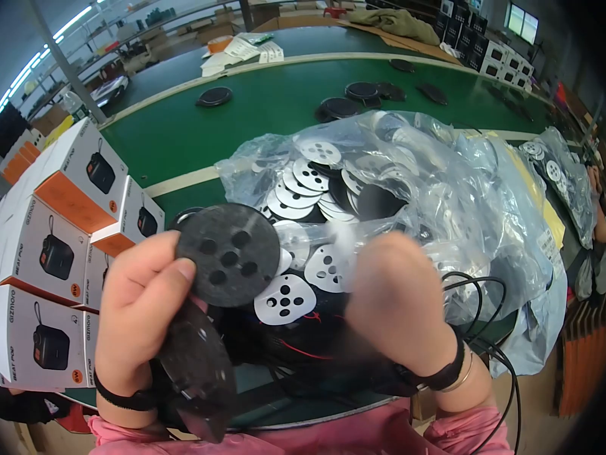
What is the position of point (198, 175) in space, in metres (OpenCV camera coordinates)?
(-0.183, -0.094, 0.375)

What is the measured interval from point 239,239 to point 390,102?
0.56 meters

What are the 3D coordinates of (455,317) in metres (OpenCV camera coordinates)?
(0.208, 0.117, 0.246)

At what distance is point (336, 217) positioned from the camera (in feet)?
0.96

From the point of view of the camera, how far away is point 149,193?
1.235 feet

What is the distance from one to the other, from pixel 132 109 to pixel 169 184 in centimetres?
48.9

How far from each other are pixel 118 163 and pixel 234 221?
255mm

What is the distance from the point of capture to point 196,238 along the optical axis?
118mm

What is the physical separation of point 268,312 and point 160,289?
138mm

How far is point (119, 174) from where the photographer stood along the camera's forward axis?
23.5 centimetres

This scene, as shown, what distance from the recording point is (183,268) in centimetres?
11.1

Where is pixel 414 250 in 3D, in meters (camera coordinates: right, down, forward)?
(0.077, 0.015, 0.146)

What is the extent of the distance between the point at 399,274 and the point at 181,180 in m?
0.39

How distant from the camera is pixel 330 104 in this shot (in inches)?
18.94

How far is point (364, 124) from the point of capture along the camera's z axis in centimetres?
36.6

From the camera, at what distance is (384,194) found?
0.960 feet

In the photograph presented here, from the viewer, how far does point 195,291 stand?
0.12 m
